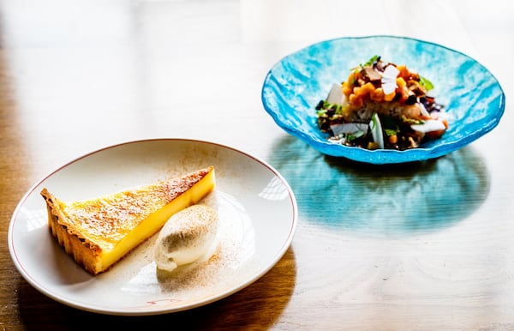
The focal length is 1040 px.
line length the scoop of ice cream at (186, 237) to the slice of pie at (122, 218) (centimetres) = 6.7
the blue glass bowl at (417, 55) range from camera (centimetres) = 106.0
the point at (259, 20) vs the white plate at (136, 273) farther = point at (259, 20)
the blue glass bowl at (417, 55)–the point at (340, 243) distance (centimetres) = 30.5
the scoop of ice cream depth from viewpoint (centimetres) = 77.7
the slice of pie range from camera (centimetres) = 81.6
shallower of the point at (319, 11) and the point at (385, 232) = point at (385, 232)
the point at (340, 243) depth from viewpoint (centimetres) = 82.9
